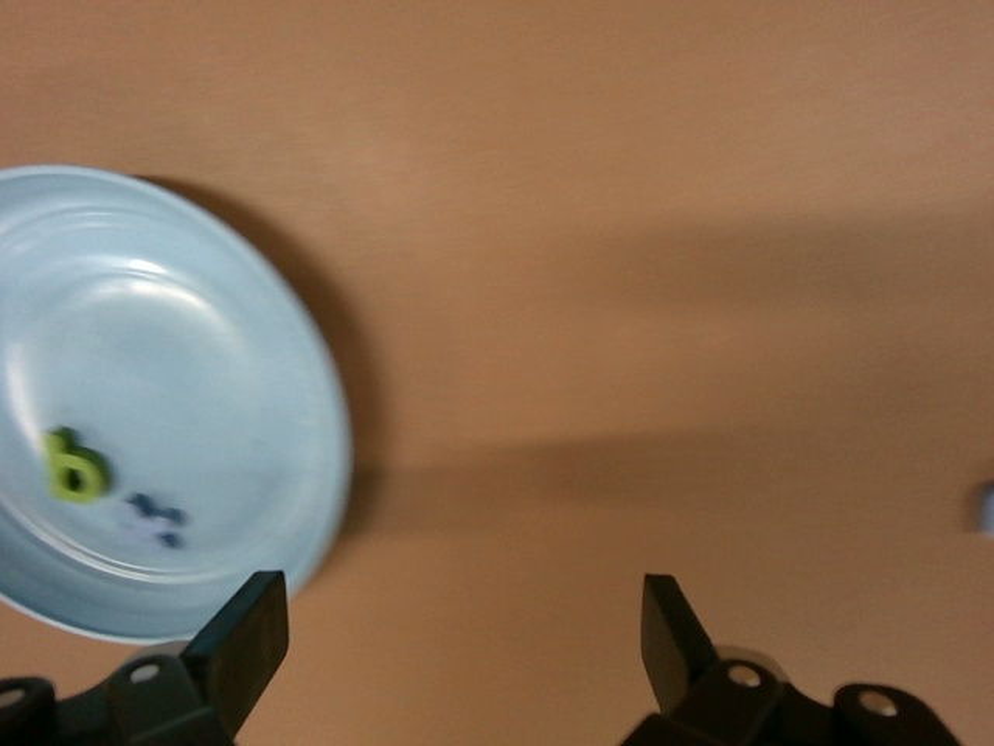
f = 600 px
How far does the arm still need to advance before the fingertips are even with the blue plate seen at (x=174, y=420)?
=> 95 mm
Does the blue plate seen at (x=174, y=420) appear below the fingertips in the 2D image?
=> no
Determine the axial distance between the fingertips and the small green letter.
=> 101 mm
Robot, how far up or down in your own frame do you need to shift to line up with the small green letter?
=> up 13 mm
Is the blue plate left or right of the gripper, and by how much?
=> left 130 mm
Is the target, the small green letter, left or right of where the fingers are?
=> left
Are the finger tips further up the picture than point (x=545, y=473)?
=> no
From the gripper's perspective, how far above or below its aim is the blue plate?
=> up 37 mm
